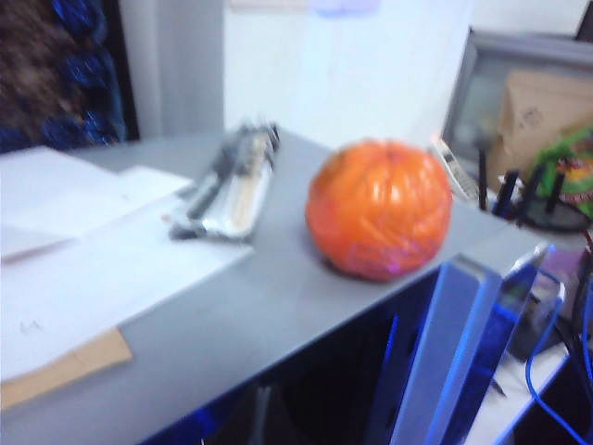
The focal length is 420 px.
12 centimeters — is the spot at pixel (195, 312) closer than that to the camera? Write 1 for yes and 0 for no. 0
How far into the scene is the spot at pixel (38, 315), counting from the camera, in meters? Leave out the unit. 0.179
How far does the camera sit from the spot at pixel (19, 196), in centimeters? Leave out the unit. 27.1
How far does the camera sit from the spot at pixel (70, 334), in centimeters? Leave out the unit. 17.2
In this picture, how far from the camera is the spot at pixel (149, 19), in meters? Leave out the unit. 0.639
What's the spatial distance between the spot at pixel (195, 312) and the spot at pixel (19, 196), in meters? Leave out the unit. 0.165
